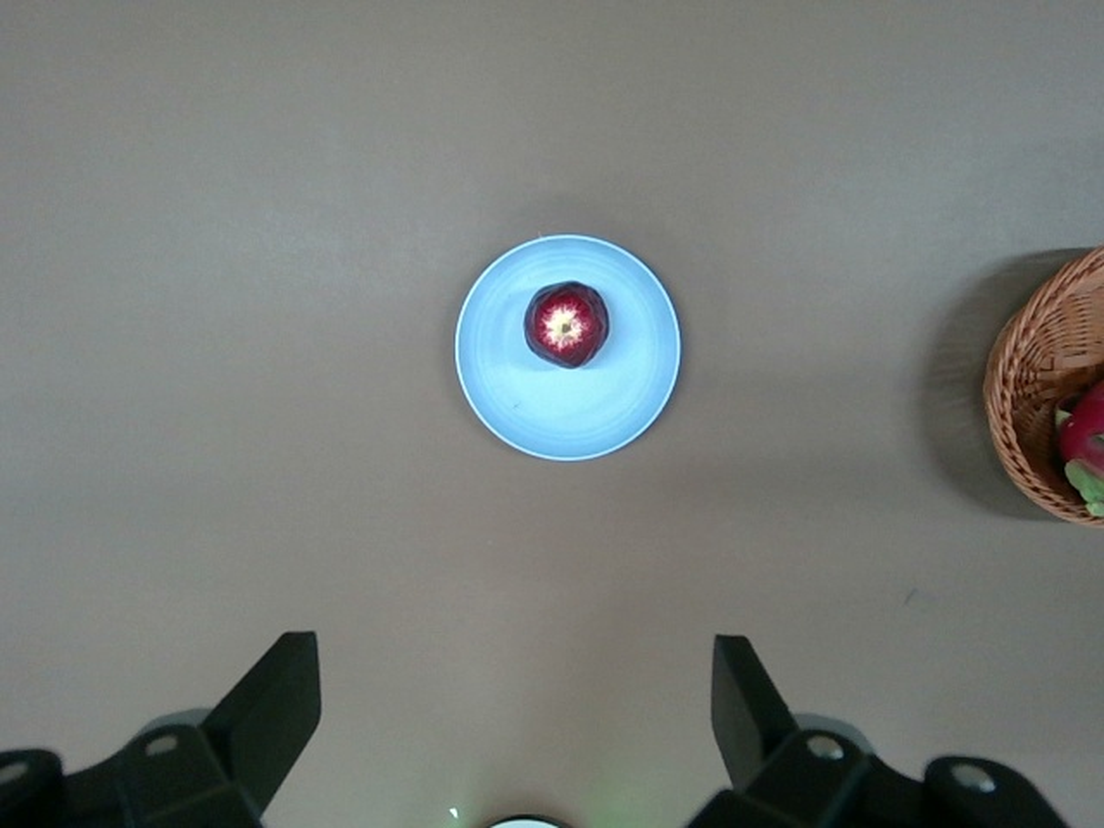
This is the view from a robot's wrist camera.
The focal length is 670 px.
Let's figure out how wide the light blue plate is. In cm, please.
20.1 centimeters
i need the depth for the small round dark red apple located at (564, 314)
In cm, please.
52.8 centimeters
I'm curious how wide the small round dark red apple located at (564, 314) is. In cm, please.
6.7 centimeters
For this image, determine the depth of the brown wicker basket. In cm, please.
58.7 centimeters
